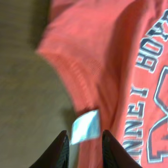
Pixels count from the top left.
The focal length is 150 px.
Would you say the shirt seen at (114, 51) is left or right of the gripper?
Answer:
right
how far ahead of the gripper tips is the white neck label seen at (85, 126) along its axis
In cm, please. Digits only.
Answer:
6.0
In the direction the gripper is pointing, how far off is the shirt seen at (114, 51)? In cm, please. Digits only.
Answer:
10.7
